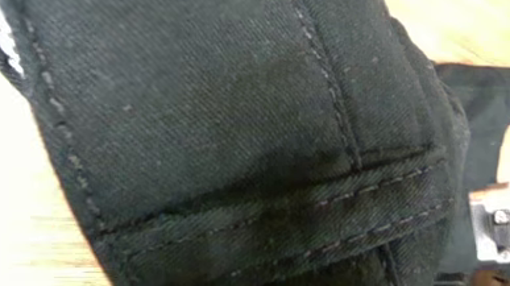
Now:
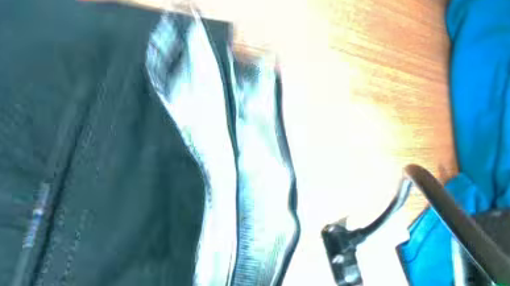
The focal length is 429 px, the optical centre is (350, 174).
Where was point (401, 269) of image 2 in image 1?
out of view
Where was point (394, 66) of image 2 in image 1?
out of view
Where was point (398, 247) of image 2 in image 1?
out of view
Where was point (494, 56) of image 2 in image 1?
out of view
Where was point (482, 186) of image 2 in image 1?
out of view
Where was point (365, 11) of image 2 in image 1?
out of view
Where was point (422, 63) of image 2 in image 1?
out of view
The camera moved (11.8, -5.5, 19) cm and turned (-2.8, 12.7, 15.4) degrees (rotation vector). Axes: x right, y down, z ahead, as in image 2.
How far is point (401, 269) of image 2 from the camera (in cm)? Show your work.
Match in image 1: out of view, so can't triangulate
Estimated depth ~ 43.3 cm
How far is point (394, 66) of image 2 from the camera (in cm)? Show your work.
Match in image 1: out of view, so can't triangulate
Estimated depth ~ 47.4 cm
